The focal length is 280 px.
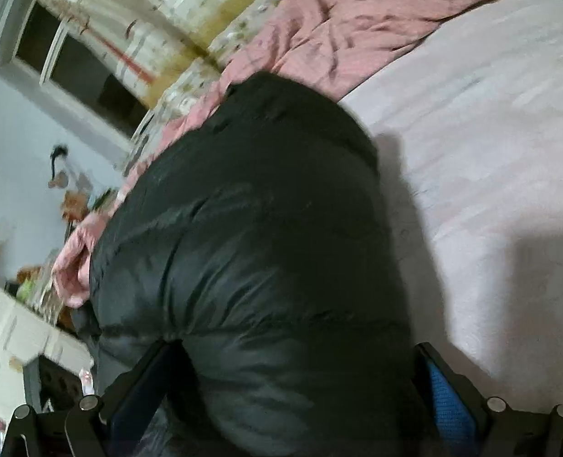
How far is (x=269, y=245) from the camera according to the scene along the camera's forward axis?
9.4cm

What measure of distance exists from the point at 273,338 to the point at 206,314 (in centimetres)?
2.7

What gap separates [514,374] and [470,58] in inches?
11.79

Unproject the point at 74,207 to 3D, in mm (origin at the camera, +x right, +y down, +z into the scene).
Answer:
(-1432, -193, 1553)

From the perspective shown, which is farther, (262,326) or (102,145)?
(102,145)

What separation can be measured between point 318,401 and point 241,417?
2.6 centimetres

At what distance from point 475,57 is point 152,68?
1180 mm

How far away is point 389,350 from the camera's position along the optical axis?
0.08 m

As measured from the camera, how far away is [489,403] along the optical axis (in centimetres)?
5.2

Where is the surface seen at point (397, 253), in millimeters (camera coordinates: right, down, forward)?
(66, 13, 150)

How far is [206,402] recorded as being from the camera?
81mm

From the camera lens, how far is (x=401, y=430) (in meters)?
0.07

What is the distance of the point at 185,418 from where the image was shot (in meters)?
0.08

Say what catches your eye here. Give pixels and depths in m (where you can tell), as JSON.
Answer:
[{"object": "cream curtain", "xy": [185, 16]}, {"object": "bed", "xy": [521, 161], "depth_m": 0.113}, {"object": "glossy black jacket", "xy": [248, 275], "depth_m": 0.090}, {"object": "salmon-pink quilt", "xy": [362, 33], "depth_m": 0.354}]

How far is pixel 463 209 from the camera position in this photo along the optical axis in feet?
0.43

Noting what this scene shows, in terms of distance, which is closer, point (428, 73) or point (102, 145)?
point (428, 73)

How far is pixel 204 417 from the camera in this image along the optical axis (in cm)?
7.8

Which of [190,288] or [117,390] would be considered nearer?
[117,390]
